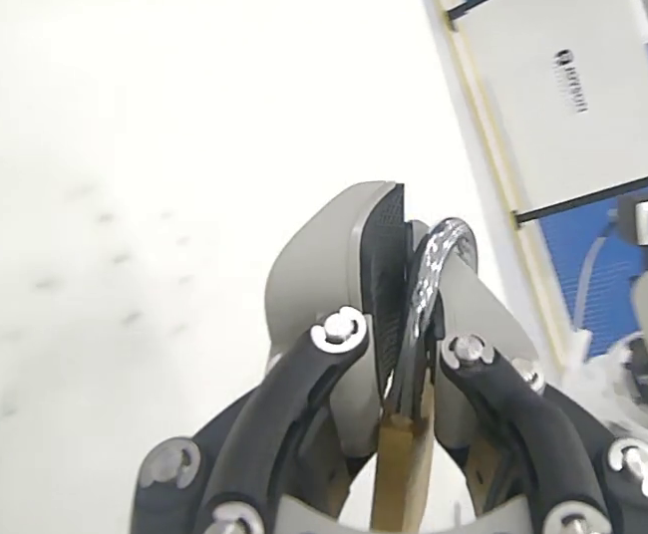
**Question:** Tell me if the spot at x=101, y=399 is nearer to the camera than 0.5 m. Answer in JSON.
**Answer:** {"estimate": true}

**Question:** Tell me if the spot at x=415, y=157 is nearer to the camera than 0.3 m. Answer in JSON.
**Answer:** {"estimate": false}

**Question:** Tell me if the spot at x=610, y=120 is nearer to the camera than 1 m. Answer in JSON.
**Answer:** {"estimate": false}

**Question:** Tell me if the spot at x=562, y=190 is nearer to the camera than 4 m. Answer in JSON.
**Answer:** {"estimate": true}

**Question:** Tell me if the spot at x=613, y=327 is nearer to the camera than 4 m. Answer in JSON.
**Answer:** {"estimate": true}

**Question:** Tell me if the spot at x=58, y=357 is nearer to the camera than 0.1 m. Answer in JSON.
**Answer:** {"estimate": false}

**Question:** Work out how far the spot at x=206, y=142 is from the camera's viewpoint. (in m) No need to be exact. Answer in JSON.
**Answer:** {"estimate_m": 0.26}

